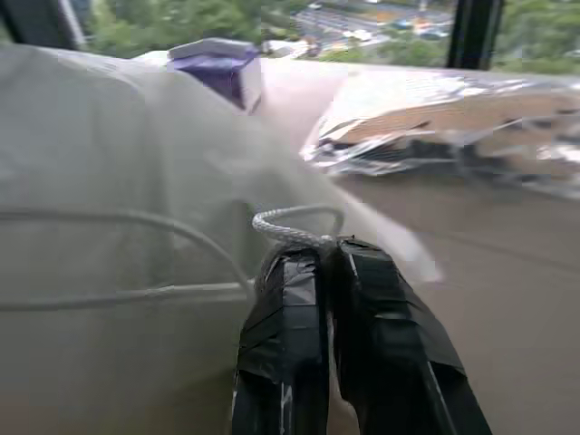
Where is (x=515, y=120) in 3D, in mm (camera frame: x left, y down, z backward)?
(-201, -85, -309)

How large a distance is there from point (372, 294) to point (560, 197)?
0.297 metres

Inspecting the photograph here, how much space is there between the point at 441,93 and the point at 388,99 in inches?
2.06

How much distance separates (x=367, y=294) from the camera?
66 mm

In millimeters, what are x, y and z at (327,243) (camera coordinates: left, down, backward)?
(-10, 6, -84)

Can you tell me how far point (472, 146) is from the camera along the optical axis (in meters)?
0.305

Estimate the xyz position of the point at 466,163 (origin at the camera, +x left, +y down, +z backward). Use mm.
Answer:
(-153, -46, -302)

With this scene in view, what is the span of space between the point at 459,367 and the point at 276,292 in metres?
0.034

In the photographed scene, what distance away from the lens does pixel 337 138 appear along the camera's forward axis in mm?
350

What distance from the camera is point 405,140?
1.061ft

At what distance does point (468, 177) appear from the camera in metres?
0.300

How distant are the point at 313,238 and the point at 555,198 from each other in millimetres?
290

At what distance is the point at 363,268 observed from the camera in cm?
7.2

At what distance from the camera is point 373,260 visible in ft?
0.245

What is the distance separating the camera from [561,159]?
28.2 centimetres

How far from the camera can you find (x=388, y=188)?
1.001 ft
